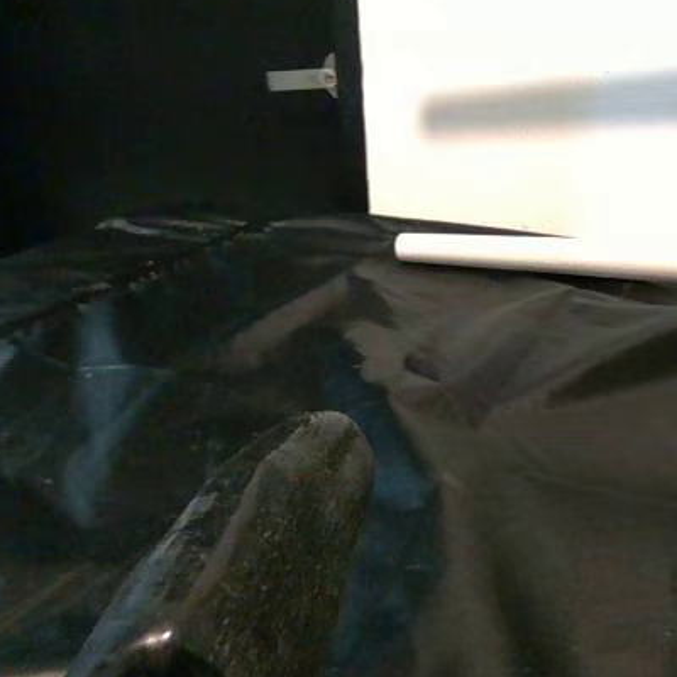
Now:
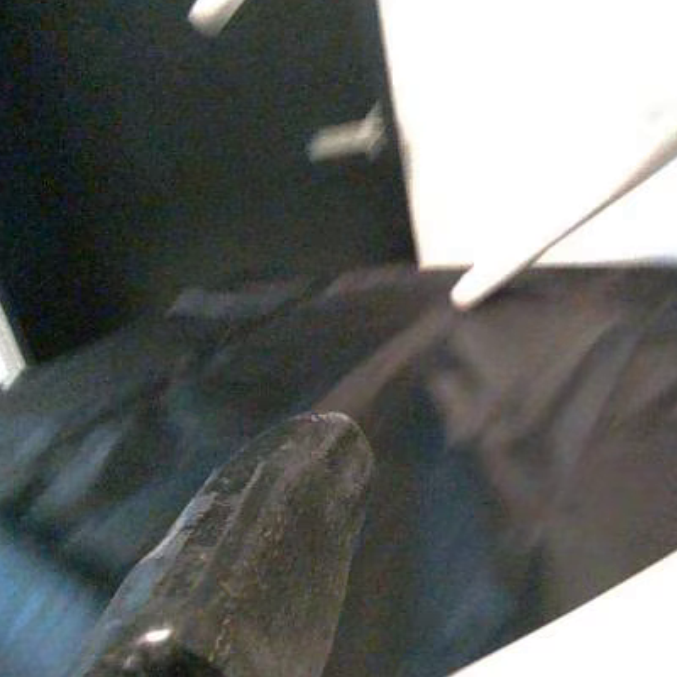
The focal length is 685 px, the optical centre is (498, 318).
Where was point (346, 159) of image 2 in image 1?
[302, 99]
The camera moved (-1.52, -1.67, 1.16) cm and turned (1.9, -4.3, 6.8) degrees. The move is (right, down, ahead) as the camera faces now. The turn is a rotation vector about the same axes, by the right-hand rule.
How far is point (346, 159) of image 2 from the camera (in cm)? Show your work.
Same point in image 1: (302, 99)
Lens distortion: small
With the camera's turn undone = (302, 99) rotated by (-1.9, 4.3, -6.8) degrees = (336, 149)
Shift in x = 336 - 346 = -10 px
Pixels from centre = 336 - 498 = -162 px
Depth = (focal length * move right - pixels from centre * move ahead) / shift = (685 * (-1.52) - (-162) * 1.16) / (-10) = (-1041.2 - (-187.92)) / (-10) = -853.28 / (-10) = 85.3 cm
